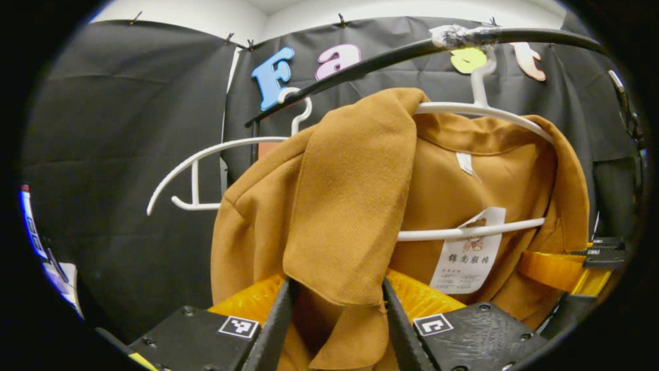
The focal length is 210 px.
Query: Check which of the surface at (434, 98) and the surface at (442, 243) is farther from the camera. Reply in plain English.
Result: I think the surface at (434, 98).
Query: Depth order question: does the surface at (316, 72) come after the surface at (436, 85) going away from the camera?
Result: Yep
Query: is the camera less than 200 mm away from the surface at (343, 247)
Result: Yep
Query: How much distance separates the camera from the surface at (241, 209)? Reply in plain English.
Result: Depth: 122 mm.
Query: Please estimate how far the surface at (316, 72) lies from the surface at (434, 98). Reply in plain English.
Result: Roughly 453 mm.
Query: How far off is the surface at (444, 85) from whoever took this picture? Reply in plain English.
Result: Roughly 547 mm.
